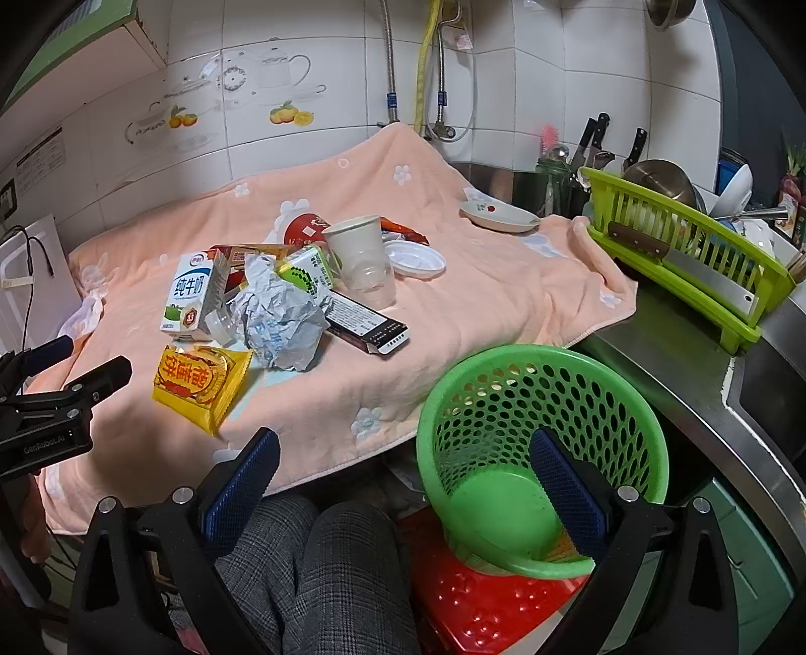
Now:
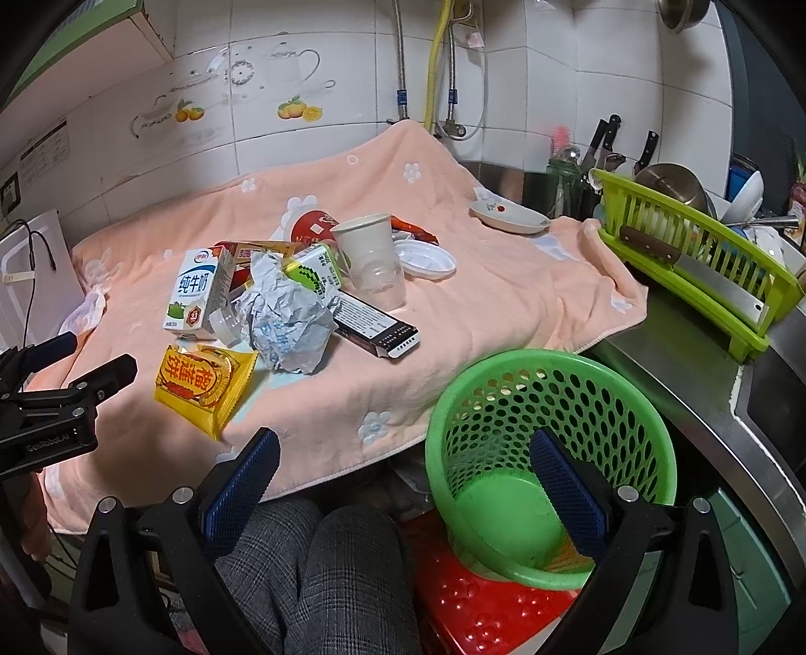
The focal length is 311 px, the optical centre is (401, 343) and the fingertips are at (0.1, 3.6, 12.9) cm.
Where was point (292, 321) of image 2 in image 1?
[285, 320]
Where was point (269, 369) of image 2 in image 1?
[264, 367]
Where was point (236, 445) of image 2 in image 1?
[233, 442]
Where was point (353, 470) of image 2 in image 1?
[347, 466]
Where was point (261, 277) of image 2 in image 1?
[254, 278]
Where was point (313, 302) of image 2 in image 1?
[305, 301]
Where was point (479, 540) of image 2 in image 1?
[475, 535]
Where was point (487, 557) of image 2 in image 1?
[484, 551]
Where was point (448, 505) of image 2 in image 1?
[442, 500]
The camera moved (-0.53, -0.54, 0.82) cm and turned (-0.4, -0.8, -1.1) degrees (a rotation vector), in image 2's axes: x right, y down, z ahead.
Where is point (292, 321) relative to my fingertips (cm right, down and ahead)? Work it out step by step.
Match in image 1: (285, 320)
Lens distortion: small
Without the rotation = (285, 320) rotated by (0.4, 0.8, 1.1) degrees = (290, 316)
Disparity in y = 316 - 321 = -5 px, too small to triangulate
Estimated depth ≈ 24.9 cm
Right of the camera ≈ -9.1 cm
Down from the camera ≈ -1.8 cm
Offset = (right, down, depth) - fingertips = (-9.1, -1.8, 24.9) - (0.1, 3.6, 12.9) = (-9.2, -5.4, 12.0) cm
Between the fingers? no
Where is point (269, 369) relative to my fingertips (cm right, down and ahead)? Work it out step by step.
Match in image 1: (264, 367)
Lens distortion: small
Without the rotation = (264, 367) rotated by (0.4, 0.8, 1.1) degrees = (269, 362)
Disparity in y = 362 - 369 = -7 px, too small to triangulate
Estimated depth ≈ 26.9 cm
Right of the camera ≈ -12.2 cm
Down from the camera ≈ 2.4 cm
Offset = (right, down, depth) - fingertips = (-12.2, 2.4, 26.9) - (0.1, 3.6, 12.9) = (-12.3, -1.2, 14.0) cm
Between the fingers? no
